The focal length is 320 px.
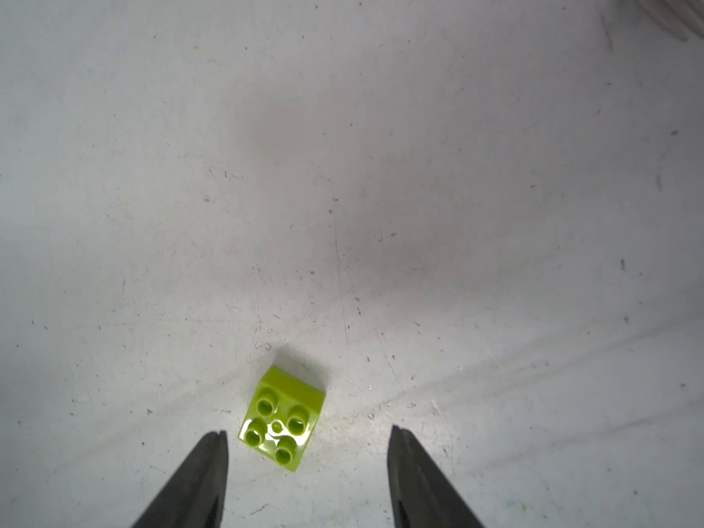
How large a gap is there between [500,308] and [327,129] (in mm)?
110

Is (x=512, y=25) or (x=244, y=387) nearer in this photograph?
(x=512, y=25)

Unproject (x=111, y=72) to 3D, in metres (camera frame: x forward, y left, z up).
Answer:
(0.158, 0.132, 0.098)

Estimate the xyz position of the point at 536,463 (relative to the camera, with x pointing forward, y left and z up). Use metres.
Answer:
(0.159, -0.082, -0.085)

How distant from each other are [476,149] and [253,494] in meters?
0.200

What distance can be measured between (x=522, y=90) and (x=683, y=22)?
0.056 metres

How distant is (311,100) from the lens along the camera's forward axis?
0.153 metres

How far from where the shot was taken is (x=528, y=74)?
146 millimetres

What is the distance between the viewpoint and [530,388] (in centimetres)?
15.6

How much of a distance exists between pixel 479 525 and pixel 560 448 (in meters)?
0.118

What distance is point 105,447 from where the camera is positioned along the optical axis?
0.177 m

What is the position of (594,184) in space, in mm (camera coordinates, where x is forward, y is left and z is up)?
(148, -98, 31)

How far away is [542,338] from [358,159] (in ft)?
0.364

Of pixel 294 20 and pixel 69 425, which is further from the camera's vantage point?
pixel 69 425

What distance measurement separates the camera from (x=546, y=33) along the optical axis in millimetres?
145

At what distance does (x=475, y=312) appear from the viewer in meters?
0.155

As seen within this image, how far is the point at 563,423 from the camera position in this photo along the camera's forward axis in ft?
0.514

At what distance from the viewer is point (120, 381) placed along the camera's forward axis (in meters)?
0.172

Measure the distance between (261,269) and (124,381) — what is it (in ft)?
0.357

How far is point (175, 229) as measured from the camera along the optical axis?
162mm

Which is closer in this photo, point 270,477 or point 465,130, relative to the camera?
point 465,130
